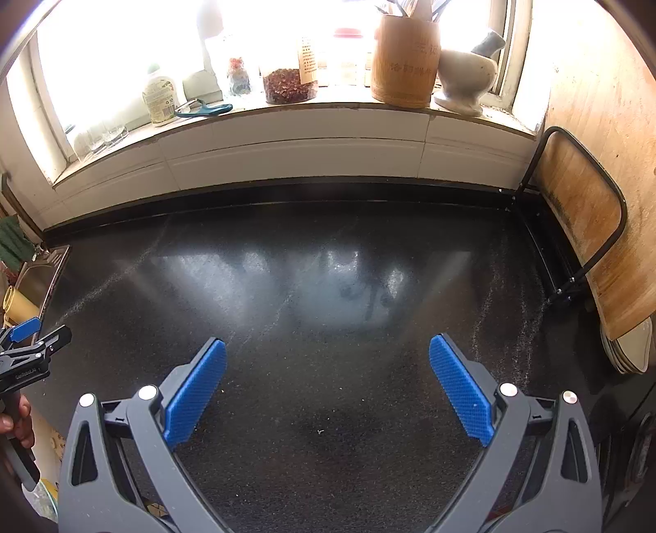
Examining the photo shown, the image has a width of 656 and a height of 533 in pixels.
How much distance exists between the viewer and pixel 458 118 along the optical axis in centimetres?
29.5

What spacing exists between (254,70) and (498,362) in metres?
0.538

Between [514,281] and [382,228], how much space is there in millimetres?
240

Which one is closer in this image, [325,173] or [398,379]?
[398,379]

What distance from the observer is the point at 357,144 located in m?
0.350

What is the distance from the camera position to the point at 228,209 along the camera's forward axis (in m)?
0.429

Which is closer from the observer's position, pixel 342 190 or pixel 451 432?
pixel 451 432

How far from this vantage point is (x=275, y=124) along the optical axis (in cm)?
32.1

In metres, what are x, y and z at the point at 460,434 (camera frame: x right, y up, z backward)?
(0.152, -0.192, -0.217)

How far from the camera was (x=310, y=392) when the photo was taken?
259 mm

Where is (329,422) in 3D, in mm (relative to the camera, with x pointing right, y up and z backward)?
(0, -168, -239)

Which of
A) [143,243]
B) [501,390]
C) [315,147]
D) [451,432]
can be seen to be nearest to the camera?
[501,390]

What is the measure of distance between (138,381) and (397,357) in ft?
1.163

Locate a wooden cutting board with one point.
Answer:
[581, 229]

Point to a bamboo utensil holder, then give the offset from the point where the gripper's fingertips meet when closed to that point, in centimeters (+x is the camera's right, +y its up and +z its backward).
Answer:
(405, 61), offset (9.5, 30.1, -9.9)

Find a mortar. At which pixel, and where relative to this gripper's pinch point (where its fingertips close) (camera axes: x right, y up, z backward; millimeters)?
[468, 78], offset (196, 309, -110)

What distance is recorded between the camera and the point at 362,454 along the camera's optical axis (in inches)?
8.51

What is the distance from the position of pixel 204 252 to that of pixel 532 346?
530 millimetres

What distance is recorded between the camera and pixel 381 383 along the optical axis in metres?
0.262

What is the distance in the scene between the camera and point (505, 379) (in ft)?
0.810
